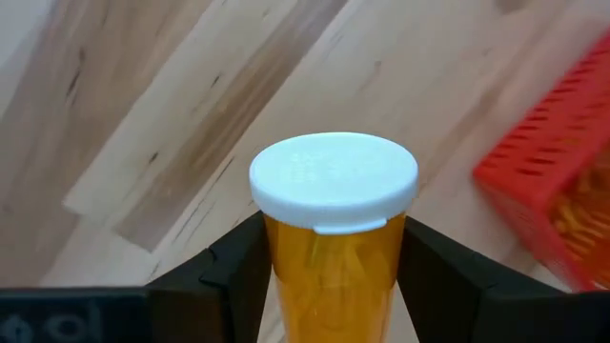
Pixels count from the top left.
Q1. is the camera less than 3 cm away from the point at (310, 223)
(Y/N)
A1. N

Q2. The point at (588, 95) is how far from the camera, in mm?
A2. 153 mm

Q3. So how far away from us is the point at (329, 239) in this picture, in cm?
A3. 7.5 cm

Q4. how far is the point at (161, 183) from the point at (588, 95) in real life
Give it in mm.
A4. 212 mm

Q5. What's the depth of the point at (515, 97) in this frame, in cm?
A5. 17.6 cm

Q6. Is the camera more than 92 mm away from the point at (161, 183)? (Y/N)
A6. Y

